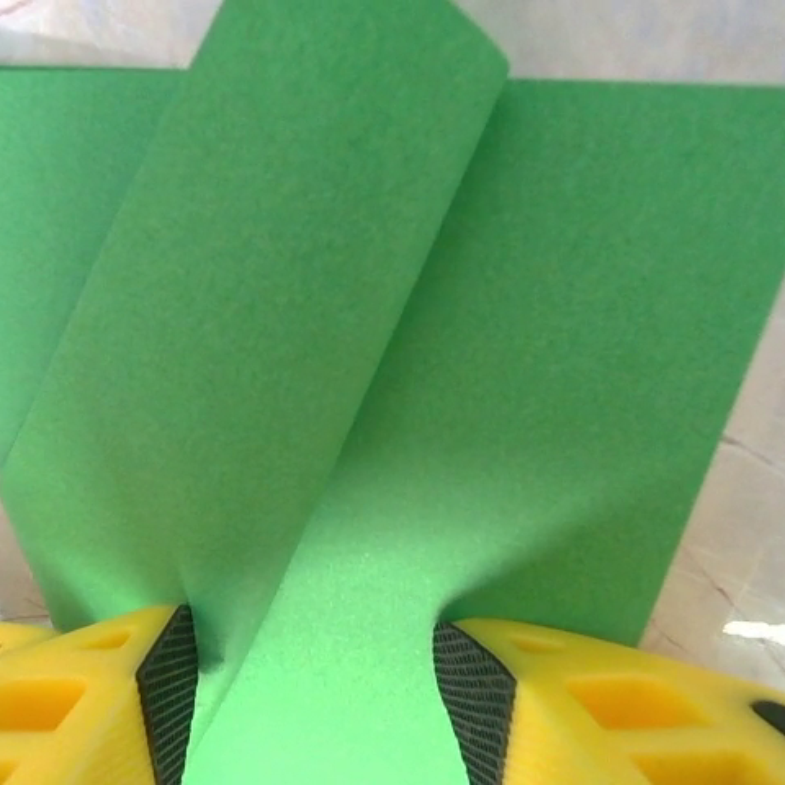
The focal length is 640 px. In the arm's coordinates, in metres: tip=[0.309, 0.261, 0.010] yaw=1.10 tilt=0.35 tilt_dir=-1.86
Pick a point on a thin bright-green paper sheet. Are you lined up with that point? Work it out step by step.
Thin bright-green paper sheet: pixel (347, 350)
Where the gripper would land: (330, 627)
Gap right in the image ~ 0.002 m
Gap up in the image ~ 0.046 m
Image right, in the arm's axes = (cos(yaw), sin(yaw)) = (cos(1.10), sin(1.10)) = (0.454, 0.891)
Image up, in the arm's axes = (-sin(yaw), cos(yaw)) = (-0.891, 0.454)
Move = gap right * image right + gap up * image up = 0.002 * (0.454, 0.891) + 0.046 * (-0.891, 0.454) = (-0.040, 0.023) m
Target = tip + move = (0.309, 0.261) + (-0.040, 0.023) = (0.269, 0.284) m
Length of the move = sqrt((-0.040)**2 + 0.023**2) = 0.046 m
Lined up (within 0.02 m)? 0.046 >= 0.02, so no
